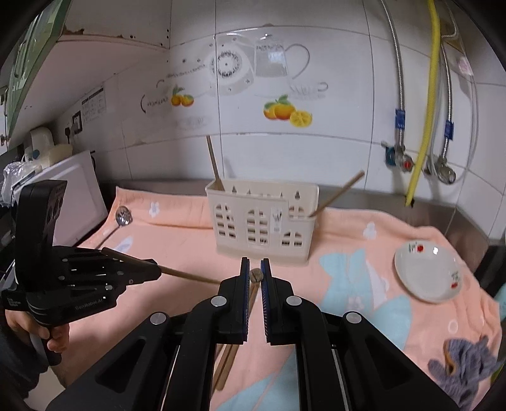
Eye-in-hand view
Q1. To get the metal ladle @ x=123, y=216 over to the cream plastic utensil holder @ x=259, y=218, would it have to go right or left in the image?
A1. Right

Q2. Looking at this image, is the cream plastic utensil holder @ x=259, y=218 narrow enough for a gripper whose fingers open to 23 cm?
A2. Yes

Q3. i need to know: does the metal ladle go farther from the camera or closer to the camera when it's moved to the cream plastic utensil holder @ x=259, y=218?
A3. Closer

